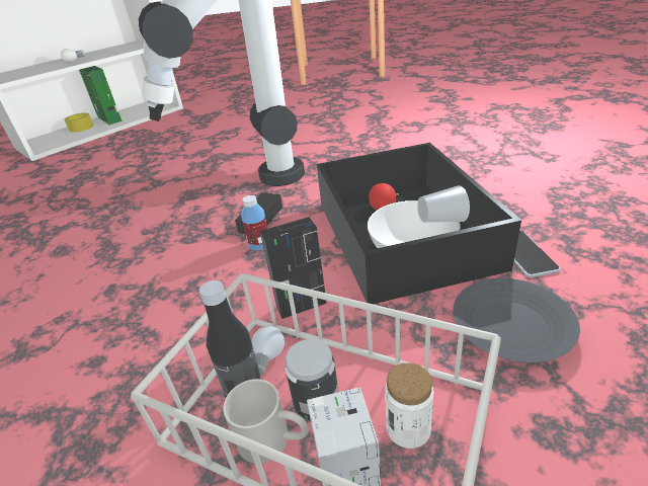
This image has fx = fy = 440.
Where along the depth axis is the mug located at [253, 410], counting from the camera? From the viewpoint of this photo, the mug located at [253, 410] is 648 mm away.
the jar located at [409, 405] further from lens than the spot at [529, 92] no
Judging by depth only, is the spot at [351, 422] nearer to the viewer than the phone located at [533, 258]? yes
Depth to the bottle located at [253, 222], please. The depth of the bottle located at [253, 222] is 975 mm.
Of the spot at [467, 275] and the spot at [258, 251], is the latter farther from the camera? yes
